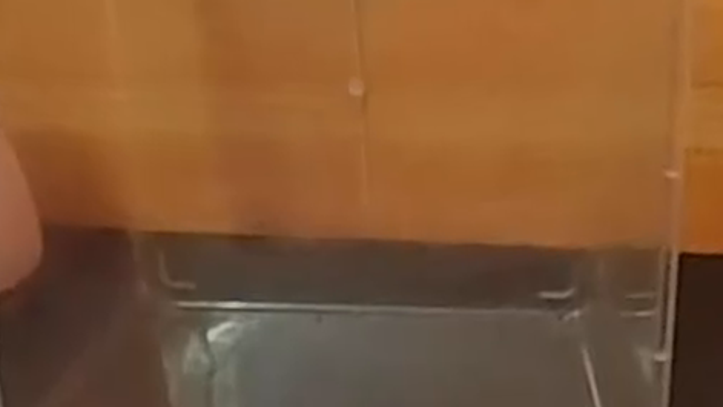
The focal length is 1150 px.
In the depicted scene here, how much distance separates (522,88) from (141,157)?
22.9 cm

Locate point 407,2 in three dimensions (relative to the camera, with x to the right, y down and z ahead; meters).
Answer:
(0.026, -0.114, 0.655)

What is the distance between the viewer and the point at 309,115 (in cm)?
68.3

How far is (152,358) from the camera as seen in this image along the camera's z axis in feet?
2.142

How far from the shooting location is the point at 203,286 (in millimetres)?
653

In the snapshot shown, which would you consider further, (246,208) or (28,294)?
(246,208)

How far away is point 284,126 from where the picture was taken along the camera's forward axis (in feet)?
2.254

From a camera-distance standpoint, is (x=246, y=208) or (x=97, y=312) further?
(x=246, y=208)

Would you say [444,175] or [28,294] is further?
[444,175]

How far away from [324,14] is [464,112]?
0.102 metres

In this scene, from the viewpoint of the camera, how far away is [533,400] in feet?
2.134

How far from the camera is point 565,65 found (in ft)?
2.194

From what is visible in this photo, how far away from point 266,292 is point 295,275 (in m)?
0.019

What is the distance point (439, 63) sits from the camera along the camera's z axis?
2.199ft

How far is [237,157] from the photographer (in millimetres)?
695

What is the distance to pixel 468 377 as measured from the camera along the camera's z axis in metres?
0.661

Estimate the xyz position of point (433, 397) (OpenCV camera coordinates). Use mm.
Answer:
(42, 113, 667)

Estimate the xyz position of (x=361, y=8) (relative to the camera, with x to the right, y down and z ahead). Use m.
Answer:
(0.000, -0.109, 0.651)

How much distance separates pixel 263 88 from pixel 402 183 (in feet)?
0.333

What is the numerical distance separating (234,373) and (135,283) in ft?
0.250

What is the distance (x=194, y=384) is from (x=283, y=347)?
0.055m
